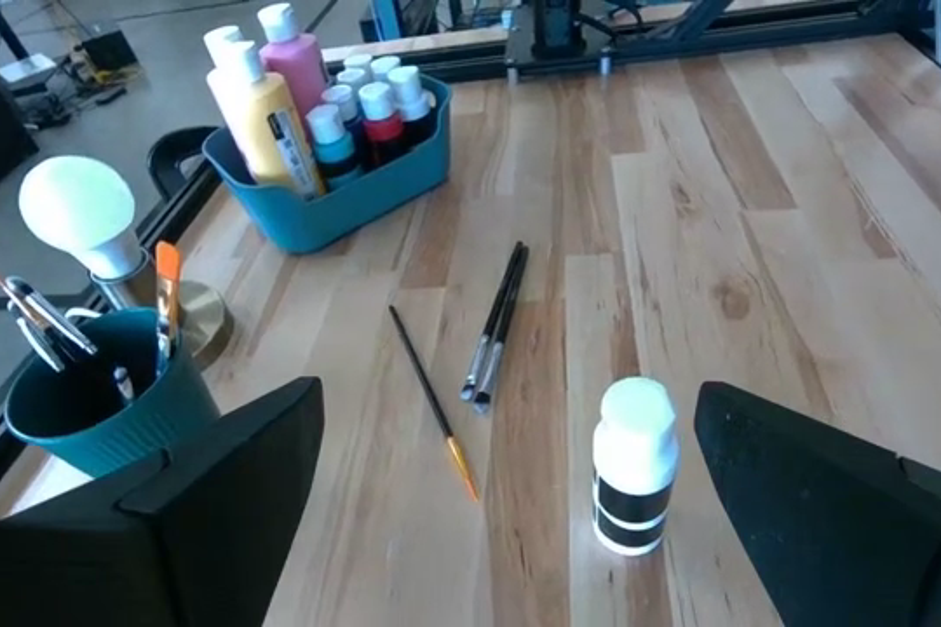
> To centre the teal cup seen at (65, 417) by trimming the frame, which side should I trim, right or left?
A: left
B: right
B: right
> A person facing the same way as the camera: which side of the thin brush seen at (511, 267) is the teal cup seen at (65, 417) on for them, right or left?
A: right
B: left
B: left
